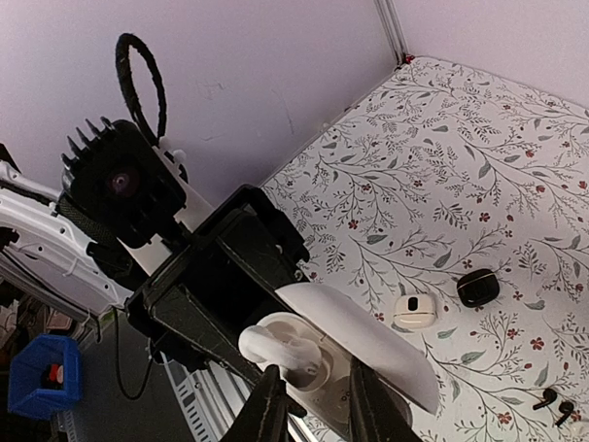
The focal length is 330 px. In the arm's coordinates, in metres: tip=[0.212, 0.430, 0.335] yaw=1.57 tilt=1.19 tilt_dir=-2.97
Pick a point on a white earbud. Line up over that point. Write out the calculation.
White earbud: at (296, 355)
Where the gripper would land: (316, 376)
Offset right in the picture ~ -0.003 m
Offset up in the picture ~ 0.005 m
Picture right, in the arm's axes = (cos(yaw), sin(yaw)) = (cos(1.57), sin(1.57)) = (0.001, 1.000)
Picture up, in the arm's axes = (-sin(yaw), cos(yaw)) = (-1.000, 0.001)
Move = offset right * picture right + offset up * picture up = -0.003 * (0.001, 1.000) + 0.005 * (-1.000, 0.001) = (-0.005, -0.003) m
New position = tip + move = (0.212, 0.430) + (-0.005, -0.003) = (0.207, 0.427) m
Length of the move = sqrt((-0.005)**2 + (-0.003)**2) = 0.006 m
Lined up to begin with (within 0.02 m)? 0.006 < 0.02, so yes
